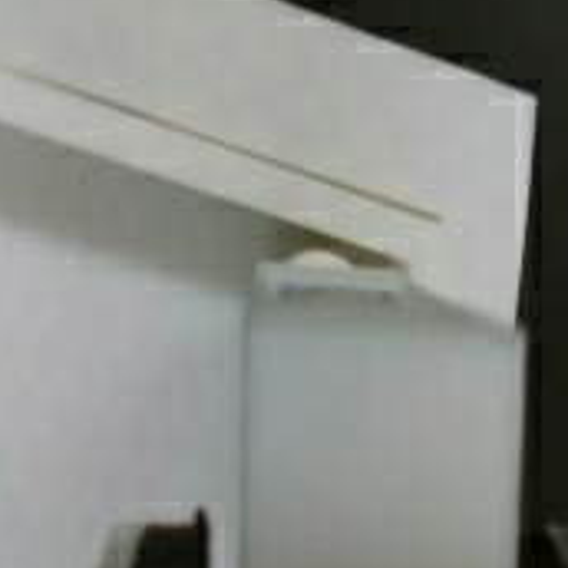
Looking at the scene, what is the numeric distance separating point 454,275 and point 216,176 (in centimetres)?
5.7

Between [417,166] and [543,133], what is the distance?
0.05 meters

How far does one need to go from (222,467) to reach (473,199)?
3.09 inches

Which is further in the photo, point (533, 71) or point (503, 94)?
point (533, 71)

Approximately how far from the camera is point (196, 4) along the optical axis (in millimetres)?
118

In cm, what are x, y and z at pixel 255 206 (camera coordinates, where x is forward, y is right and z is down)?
(12.0, -0.6, -1.0)

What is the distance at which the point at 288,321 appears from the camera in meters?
0.06

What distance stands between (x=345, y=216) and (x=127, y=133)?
0.05 metres

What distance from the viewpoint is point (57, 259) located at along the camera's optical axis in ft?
0.47

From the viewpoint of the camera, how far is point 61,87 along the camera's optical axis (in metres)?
0.12

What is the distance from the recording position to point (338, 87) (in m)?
0.12

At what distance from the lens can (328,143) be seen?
0.12 meters

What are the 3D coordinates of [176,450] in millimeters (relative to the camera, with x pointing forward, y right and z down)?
(147, -30, 26)

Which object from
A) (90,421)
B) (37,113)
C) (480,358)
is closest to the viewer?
(480,358)

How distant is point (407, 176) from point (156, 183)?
6.7 centimetres

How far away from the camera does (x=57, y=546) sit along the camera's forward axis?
147 mm

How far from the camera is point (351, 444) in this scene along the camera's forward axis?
62 mm

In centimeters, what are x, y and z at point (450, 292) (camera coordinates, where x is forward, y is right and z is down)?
(12.3, 4.0, 0.1)

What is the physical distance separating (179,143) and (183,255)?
0.03 meters

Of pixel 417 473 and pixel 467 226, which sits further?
pixel 467 226

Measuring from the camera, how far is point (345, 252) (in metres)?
0.13

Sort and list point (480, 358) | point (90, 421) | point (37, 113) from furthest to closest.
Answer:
point (90, 421), point (37, 113), point (480, 358)

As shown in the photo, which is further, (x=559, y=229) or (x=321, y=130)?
(x=559, y=229)
